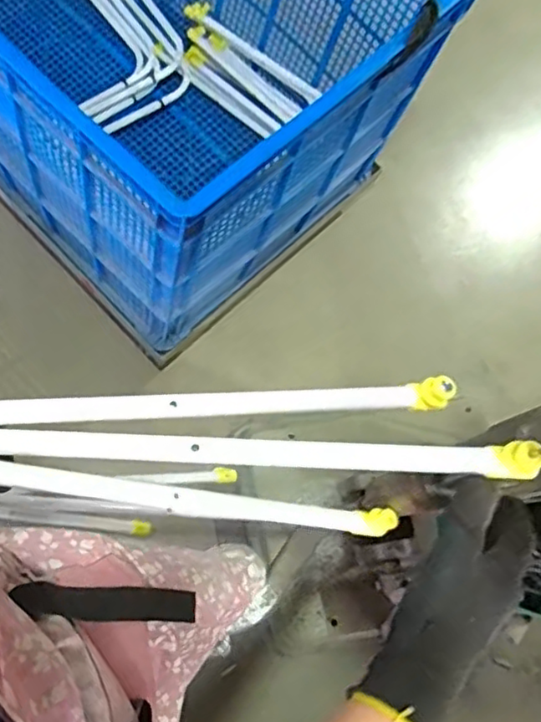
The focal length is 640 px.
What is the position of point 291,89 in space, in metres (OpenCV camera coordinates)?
(0.022, -0.631, 1.623)

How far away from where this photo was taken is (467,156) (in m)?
2.04

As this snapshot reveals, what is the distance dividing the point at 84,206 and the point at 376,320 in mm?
772

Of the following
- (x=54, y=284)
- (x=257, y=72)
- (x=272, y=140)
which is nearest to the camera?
(x=272, y=140)

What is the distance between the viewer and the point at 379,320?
1618mm

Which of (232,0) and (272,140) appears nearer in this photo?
(272,140)

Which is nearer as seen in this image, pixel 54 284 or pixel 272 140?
pixel 272 140

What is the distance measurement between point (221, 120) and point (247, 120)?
0.07 metres

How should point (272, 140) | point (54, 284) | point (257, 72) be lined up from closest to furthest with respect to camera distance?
point (272, 140) < point (54, 284) < point (257, 72)

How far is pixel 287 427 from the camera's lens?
1.41 m

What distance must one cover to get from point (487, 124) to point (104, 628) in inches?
77.87

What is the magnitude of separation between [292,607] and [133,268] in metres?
0.76

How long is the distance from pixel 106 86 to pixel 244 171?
0.85 m

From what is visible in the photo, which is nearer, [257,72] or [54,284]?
[54,284]

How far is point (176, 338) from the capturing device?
139.1 centimetres

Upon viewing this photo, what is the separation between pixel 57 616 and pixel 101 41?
1525 mm

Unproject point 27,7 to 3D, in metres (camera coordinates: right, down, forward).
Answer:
(-0.632, -0.886, 1.609)

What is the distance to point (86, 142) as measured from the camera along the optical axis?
89.6 cm

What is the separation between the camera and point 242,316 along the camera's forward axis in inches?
62.77

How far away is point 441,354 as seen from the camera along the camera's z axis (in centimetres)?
155.0

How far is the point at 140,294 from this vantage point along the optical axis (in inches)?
49.06

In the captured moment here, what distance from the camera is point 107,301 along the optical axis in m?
1.38

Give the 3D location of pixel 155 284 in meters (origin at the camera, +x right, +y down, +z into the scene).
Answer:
(-0.213, -0.130, 1.118)
